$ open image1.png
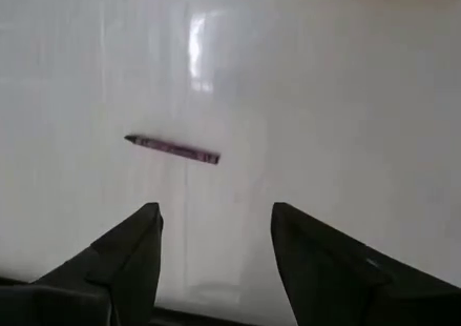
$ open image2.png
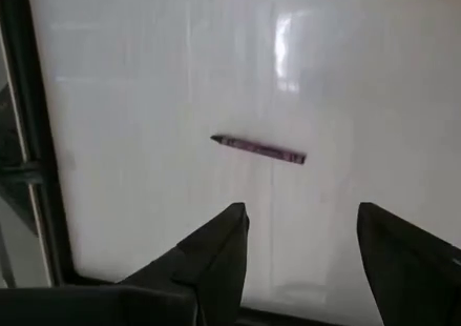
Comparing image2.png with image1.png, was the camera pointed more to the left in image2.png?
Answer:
Yes
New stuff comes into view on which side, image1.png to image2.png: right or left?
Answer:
Left
